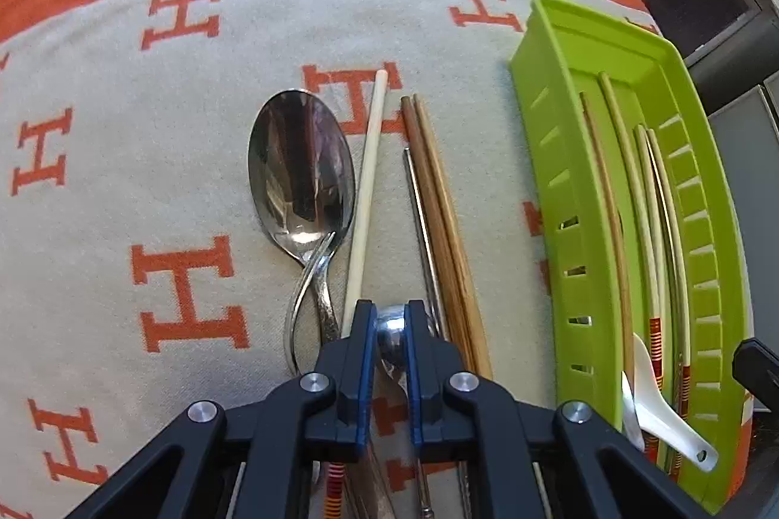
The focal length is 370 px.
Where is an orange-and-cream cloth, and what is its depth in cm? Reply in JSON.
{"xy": [106, 281], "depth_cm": 12.1}
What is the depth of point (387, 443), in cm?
12.7
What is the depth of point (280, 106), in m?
0.129
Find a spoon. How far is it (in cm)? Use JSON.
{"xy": [299, 154], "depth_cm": 12.8}
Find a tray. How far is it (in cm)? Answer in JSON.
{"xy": [572, 43], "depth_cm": 17.4}
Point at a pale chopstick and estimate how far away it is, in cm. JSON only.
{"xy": [465, 281], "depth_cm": 14.6}
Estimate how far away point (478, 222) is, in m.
0.158
